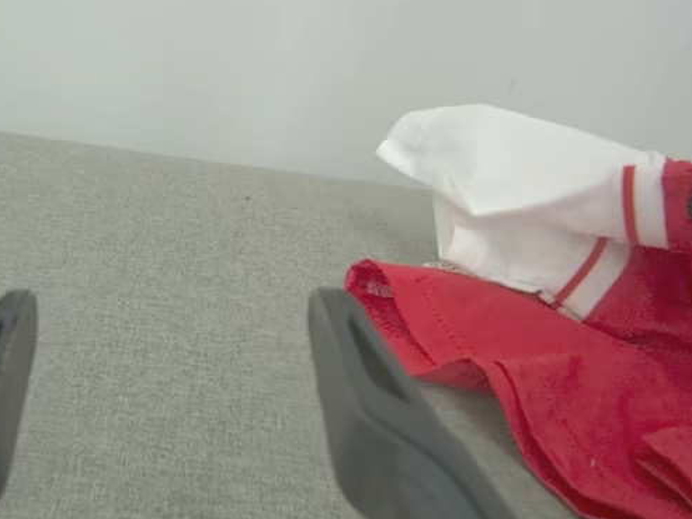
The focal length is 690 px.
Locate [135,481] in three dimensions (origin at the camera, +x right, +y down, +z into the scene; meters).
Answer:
(-0.059, 0.064, 0.188)

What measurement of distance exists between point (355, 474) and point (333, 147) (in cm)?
51.1

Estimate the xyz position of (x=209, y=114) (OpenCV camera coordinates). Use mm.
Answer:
(-110, -119, 551)

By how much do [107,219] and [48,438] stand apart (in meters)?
0.137

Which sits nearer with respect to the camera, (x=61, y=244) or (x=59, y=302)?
(x=59, y=302)

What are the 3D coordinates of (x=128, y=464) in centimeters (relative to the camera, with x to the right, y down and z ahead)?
(-6.2, 6.0, 19.2)

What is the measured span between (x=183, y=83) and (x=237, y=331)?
33.9 cm

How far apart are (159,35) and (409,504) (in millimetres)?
504

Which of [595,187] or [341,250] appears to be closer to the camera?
[595,187]

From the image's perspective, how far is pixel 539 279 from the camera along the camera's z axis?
0.293 metres

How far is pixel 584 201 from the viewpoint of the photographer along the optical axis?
10.73 inches

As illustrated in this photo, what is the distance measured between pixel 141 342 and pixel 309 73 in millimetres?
363

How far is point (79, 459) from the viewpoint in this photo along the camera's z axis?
0.189 m

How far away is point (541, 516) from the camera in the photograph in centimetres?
22.3

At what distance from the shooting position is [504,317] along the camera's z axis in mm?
278

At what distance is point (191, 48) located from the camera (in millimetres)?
522

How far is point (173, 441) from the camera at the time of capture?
0.668 ft

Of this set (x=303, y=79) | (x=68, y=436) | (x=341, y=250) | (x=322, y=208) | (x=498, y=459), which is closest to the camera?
(x=68, y=436)

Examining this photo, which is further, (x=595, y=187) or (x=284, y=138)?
(x=284, y=138)

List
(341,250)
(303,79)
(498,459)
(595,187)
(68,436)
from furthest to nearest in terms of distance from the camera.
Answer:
(303,79), (341,250), (595,187), (498,459), (68,436)

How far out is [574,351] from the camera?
0.269 m

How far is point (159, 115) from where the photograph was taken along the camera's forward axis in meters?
0.544

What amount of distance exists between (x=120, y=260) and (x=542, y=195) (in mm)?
164
